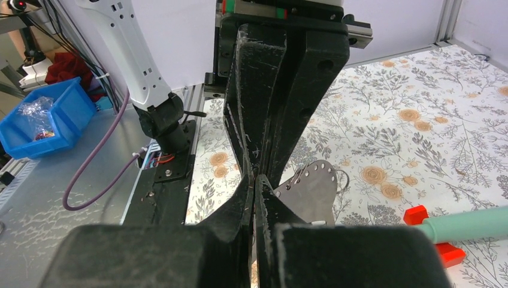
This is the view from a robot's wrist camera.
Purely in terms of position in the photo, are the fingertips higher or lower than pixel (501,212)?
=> Higher
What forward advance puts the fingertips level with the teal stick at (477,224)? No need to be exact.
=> 5 cm
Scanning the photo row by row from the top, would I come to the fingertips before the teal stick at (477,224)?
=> Yes
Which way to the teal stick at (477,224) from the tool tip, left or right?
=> Right
